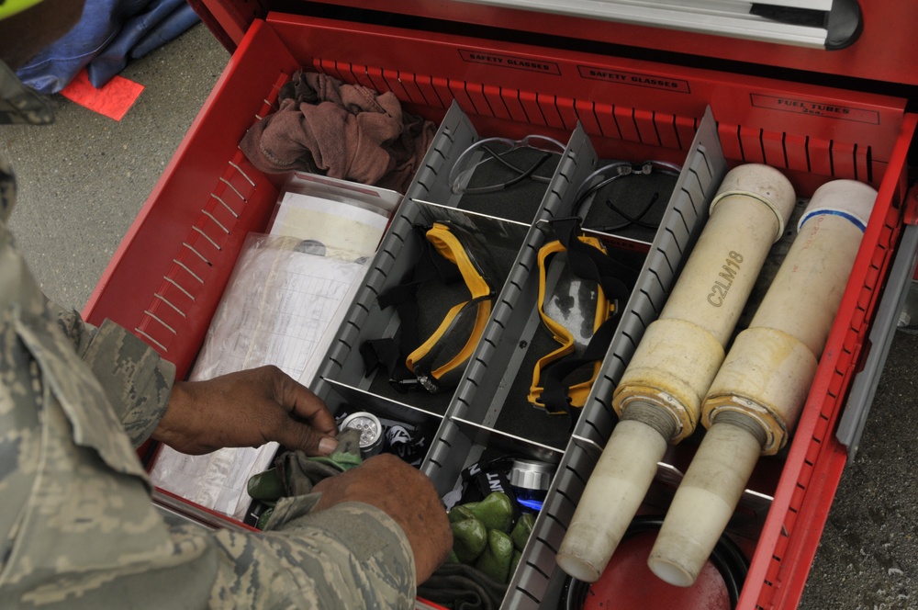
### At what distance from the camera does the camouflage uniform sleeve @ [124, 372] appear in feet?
Seen from the camera, the camouflage uniform sleeve @ [124, 372] lies at a depth of 3.5 ft.

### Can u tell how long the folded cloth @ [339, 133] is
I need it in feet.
Physically, the folded cloth @ [339, 133] is about 0.6 ft in length.

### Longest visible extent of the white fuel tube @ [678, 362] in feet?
Measured along its longest side, the white fuel tube @ [678, 362] is about 1.2 ft.

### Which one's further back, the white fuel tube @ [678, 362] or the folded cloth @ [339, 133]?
Between the white fuel tube @ [678, 362] and the folded cloth @ [339, 133], the more distant from the lens is the folded cloth.

